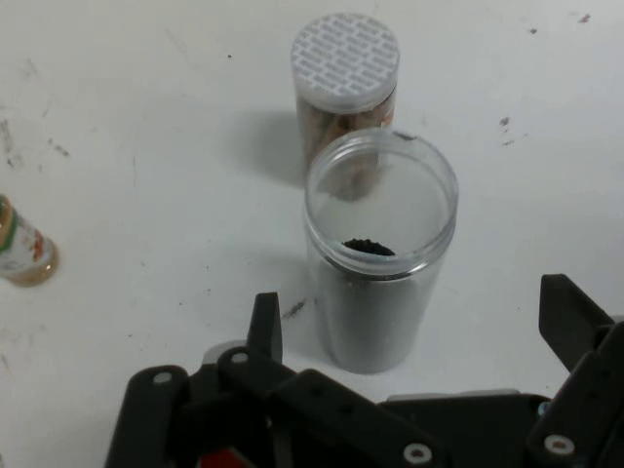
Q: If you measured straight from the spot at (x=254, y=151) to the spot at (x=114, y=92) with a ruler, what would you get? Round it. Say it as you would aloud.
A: Thirteen centimetres.
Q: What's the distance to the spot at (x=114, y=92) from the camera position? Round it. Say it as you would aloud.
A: Forty-nine centimetres.
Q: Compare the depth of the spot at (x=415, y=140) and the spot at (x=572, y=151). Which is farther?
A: The spot at (x=572, y=151).
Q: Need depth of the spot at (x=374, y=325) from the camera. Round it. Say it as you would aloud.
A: Twenty-eight centimetres.
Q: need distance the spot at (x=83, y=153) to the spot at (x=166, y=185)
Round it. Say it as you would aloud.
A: Eight centimetres.
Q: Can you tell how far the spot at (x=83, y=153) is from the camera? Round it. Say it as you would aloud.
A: Forty-six centimetres.
